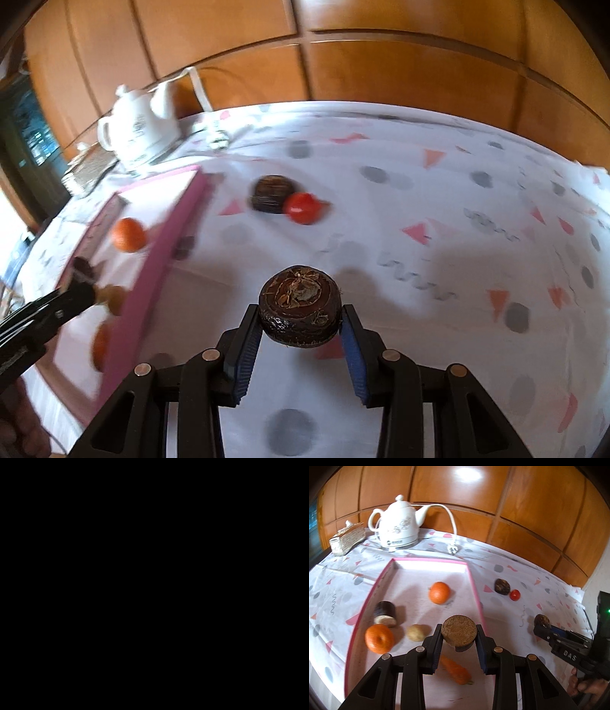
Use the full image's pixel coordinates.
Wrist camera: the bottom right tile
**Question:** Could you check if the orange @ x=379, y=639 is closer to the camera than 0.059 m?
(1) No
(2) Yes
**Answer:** (1) No

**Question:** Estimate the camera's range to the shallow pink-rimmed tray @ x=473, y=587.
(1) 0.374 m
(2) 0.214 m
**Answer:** (2) 0.214 m

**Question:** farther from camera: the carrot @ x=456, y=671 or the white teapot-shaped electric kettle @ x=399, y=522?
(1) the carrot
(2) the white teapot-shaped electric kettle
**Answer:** (2) the white teapot-shaped electric kettle

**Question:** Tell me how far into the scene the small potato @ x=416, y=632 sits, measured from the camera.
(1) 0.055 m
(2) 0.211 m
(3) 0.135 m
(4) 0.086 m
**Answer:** (3) 0.135 m

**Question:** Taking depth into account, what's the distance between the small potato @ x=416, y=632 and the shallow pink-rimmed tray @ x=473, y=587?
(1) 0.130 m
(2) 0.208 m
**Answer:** (1) 0.130 m

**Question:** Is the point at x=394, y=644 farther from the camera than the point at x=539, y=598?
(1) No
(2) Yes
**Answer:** (1) No

